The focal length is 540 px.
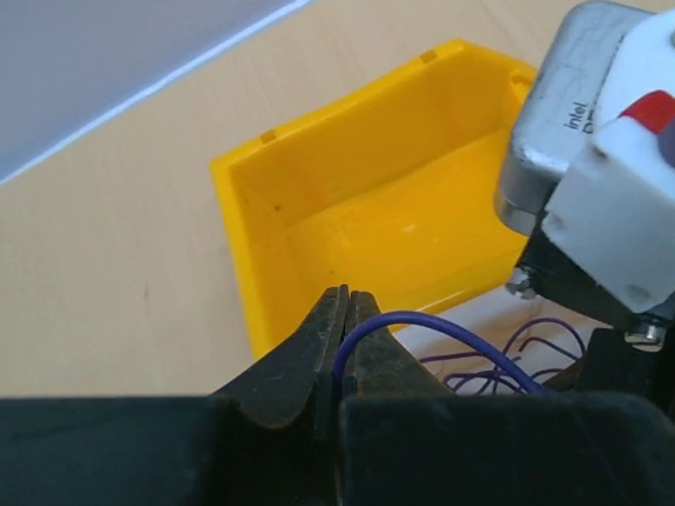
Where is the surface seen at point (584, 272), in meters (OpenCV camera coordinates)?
(0.036, 0.003, 0.077)

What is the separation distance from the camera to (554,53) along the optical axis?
0.084m

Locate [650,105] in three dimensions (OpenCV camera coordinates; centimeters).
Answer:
(3.8, -1.8, 6.2)

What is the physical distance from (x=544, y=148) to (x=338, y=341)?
2.04 inches

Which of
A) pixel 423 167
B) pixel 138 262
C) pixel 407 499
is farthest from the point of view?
pixel 138 262

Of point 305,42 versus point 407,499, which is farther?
point 305,42

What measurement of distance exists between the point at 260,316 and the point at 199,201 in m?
0.153

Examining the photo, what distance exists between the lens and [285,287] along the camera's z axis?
28.9 centimetres

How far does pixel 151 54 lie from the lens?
0.412 metres

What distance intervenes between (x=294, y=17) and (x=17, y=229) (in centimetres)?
26.8

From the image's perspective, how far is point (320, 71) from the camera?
0.378 meters

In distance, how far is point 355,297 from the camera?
13.8cm

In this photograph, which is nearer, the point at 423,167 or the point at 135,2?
the point at 423,167

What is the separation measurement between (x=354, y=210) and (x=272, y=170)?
55mm

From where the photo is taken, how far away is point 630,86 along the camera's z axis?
78 mm

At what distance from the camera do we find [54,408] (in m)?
0.035

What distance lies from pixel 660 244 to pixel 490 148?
0.842 ft

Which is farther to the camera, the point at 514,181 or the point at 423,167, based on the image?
the point at 423,167

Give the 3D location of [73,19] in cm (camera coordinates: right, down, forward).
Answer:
(-17.8, -15.7, 36.9)

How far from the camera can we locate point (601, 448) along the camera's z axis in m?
0.031

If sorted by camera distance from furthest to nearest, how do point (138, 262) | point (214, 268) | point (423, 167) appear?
point (138, 262), point (214, 268), point (423, 167)

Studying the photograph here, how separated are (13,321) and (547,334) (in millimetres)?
358

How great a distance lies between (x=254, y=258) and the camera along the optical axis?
26.9 centimetres
